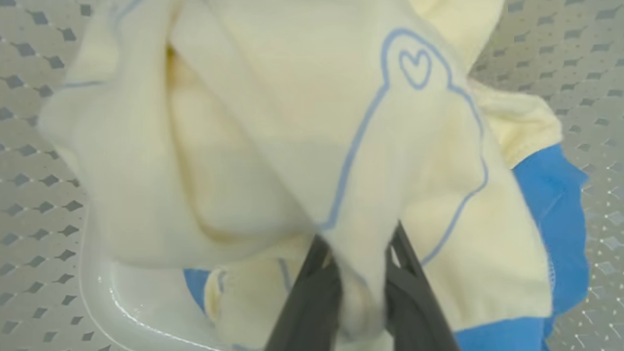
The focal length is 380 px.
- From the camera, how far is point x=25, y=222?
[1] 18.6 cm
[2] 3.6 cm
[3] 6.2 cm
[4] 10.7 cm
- 1
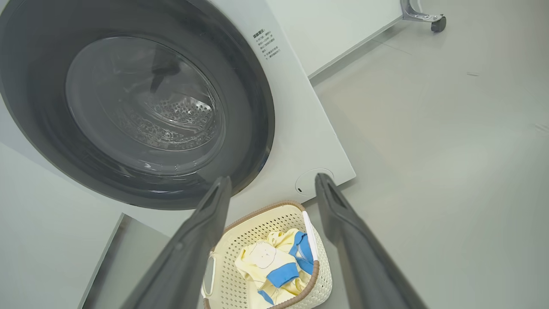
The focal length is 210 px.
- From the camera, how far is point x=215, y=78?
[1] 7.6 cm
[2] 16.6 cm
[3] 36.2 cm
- 3
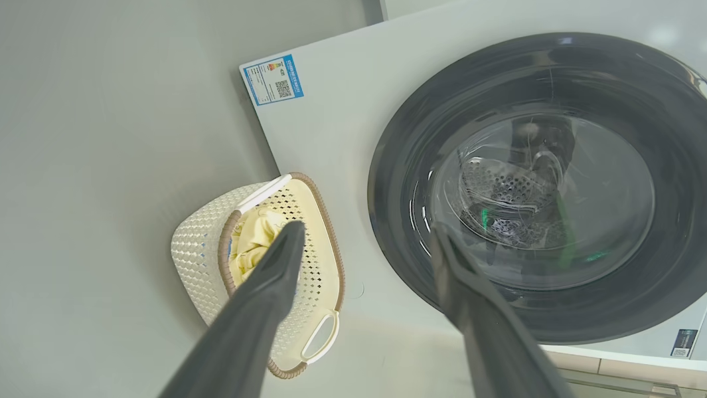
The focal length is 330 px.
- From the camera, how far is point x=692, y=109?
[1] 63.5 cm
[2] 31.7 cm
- 2
